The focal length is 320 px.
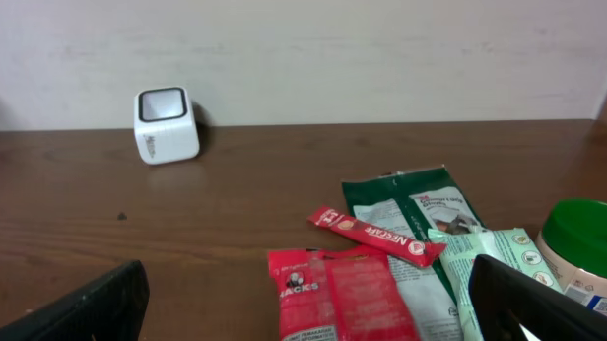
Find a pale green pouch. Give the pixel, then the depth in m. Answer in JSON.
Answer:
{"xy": [505, 246], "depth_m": 0.267}

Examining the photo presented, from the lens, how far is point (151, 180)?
0.460 meters

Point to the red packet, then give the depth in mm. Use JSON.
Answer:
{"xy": [341, 300], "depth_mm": 248}

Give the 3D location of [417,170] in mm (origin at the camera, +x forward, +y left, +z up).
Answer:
(427, -152, 1)

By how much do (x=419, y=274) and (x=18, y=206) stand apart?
1.634 ft

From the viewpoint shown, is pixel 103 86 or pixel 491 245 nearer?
pixel 491 245

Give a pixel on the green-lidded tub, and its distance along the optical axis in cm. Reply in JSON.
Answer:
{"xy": [582, 236], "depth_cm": 23.0}

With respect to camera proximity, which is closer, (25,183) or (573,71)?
(25,183)

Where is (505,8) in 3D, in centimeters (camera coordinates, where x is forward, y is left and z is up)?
(51.1, -32.8, 26.2)

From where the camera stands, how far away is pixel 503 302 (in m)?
0.079

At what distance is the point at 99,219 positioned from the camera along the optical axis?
38.9cm

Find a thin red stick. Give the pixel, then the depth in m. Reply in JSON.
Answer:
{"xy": [375, 231], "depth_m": 0.328}

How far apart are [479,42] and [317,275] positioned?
49.7cm

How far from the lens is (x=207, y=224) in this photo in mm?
376

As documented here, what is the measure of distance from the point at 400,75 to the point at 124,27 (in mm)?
478

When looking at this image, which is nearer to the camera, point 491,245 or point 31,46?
point 491,245

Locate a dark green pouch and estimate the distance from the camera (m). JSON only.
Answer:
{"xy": [415, 205], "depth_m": 0.365}

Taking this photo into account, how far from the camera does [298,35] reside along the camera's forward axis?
534 mm

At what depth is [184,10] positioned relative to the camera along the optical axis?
515mm

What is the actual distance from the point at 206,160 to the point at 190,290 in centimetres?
25.1

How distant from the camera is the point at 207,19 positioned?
0.522 metres

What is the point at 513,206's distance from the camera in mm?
389
